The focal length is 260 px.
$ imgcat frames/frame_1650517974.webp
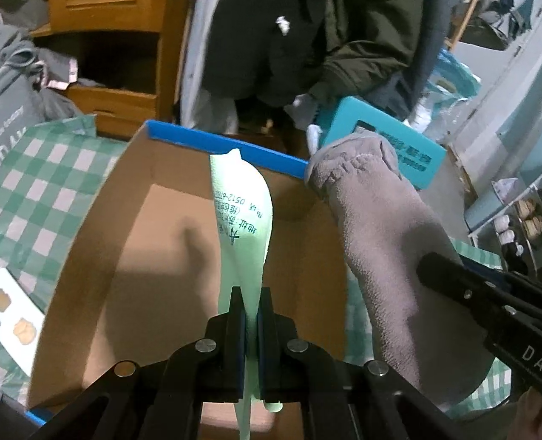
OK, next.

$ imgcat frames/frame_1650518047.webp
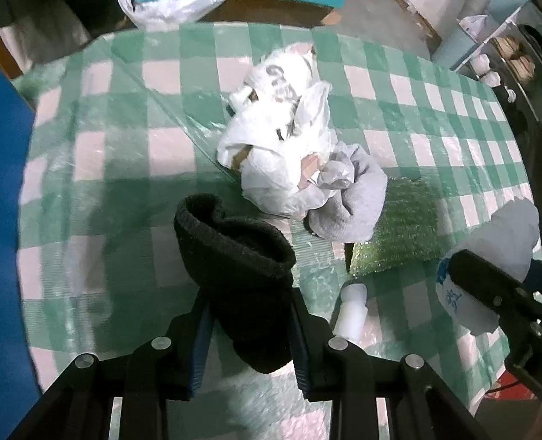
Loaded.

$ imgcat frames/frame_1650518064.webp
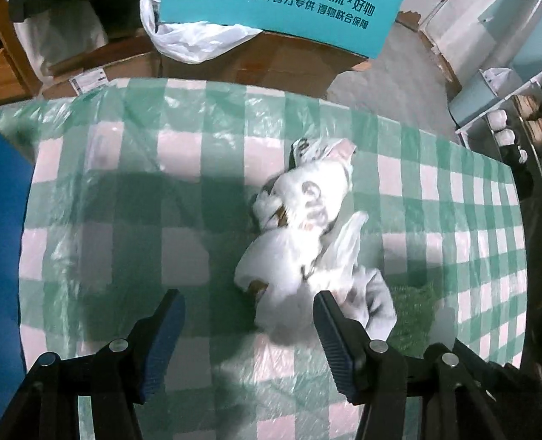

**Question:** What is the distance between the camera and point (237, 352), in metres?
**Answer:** About 0.151 metres.

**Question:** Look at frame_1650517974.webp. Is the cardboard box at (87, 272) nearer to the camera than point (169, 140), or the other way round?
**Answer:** That would be the cardboard box at (87, 272).

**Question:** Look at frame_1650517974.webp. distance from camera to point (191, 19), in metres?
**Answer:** 0.470 metres or so.

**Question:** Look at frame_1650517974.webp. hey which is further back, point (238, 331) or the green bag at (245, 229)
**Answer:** The green bag at (245, 229) is further.

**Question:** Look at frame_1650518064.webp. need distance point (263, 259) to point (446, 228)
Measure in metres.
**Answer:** That's roughly 0.222 metres.

